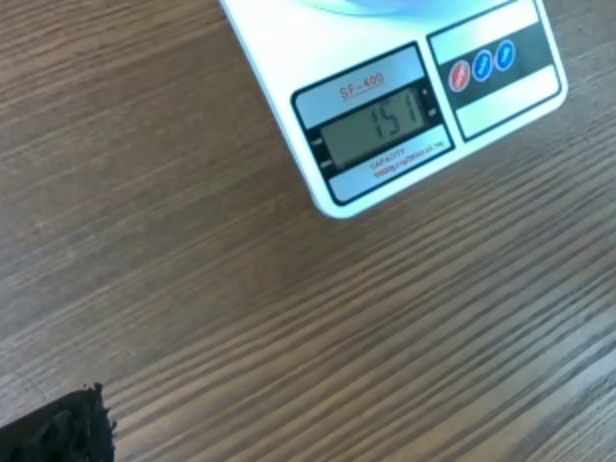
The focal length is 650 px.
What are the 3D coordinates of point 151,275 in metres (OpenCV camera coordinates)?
(-0.065, 0.018, 0.293)

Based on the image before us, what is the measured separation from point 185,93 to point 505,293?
0.616 ft

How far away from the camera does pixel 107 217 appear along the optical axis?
0.947ft

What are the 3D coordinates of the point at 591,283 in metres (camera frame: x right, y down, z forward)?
(0.161, 0.030, 0.350)

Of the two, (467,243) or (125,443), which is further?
(467,243)

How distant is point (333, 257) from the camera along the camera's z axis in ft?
1.026

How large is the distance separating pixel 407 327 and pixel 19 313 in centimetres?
16.7

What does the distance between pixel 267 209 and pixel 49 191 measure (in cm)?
8.8

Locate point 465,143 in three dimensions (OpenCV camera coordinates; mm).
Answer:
(78, -43, 312)

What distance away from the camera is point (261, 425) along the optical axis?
0.307 meters

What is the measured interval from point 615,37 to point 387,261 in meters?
0.192

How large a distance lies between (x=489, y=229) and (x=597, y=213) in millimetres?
72

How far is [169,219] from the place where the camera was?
11.59 inches

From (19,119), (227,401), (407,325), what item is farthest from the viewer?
(407,325)

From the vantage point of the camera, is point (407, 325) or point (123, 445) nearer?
point (123, 445)

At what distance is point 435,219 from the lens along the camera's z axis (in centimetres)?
32.5

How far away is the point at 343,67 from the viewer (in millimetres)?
288

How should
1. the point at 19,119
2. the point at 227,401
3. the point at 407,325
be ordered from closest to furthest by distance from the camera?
1. the point at 19,119
2. the point at 227,401
3. the point at 407,325

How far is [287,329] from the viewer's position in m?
0.308

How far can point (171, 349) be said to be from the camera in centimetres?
29.6

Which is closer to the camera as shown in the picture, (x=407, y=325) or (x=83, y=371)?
(x=83, y=371)

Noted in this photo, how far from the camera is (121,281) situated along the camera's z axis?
291mm

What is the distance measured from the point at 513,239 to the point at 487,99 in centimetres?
7.8
